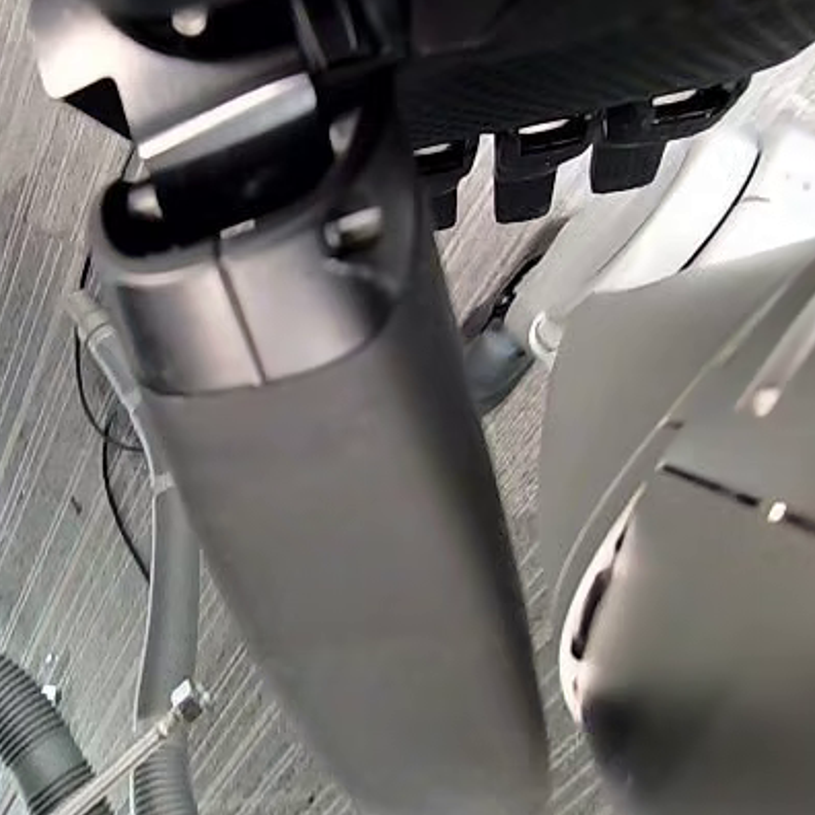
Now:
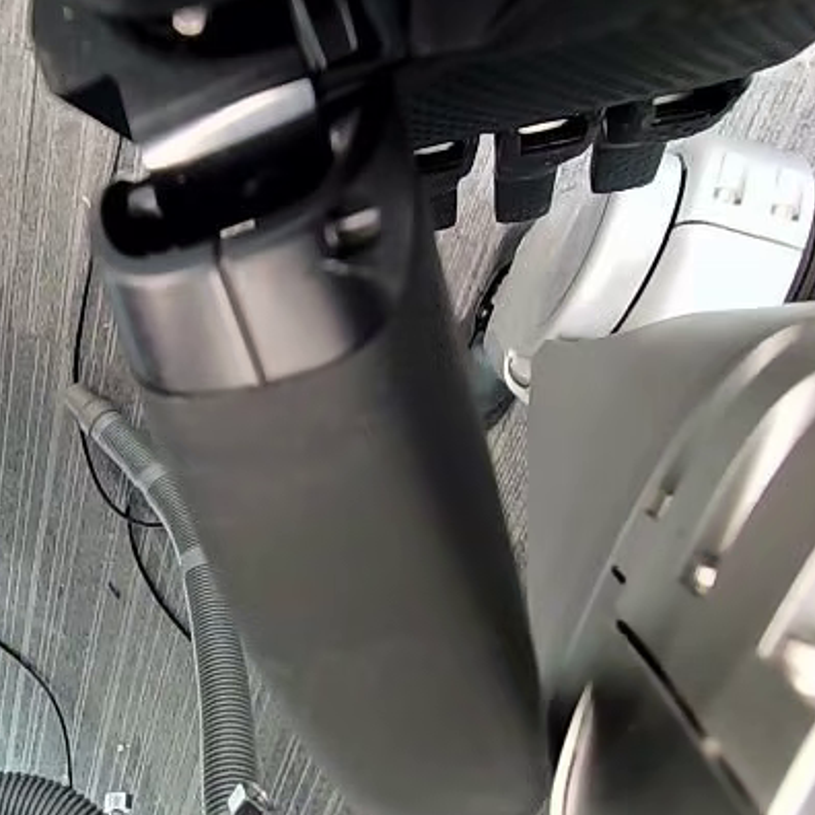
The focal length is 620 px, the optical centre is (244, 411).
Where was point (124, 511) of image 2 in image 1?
[103, 428]
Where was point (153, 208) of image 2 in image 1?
on the gripper
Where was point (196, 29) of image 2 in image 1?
on the gripper
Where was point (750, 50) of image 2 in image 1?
on the gripper
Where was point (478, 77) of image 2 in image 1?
on the gripper
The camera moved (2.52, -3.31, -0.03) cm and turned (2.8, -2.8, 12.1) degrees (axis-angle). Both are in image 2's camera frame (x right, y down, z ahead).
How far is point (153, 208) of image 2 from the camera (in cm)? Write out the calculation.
In image 1: it moves with the camera, so can't triangulate
Estimated depth ≈ 5.4 cm
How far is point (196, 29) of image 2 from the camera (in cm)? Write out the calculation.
In image 1: it moves with the camera, so can't triangulate
Estimated depth ≈ 5.0 cm
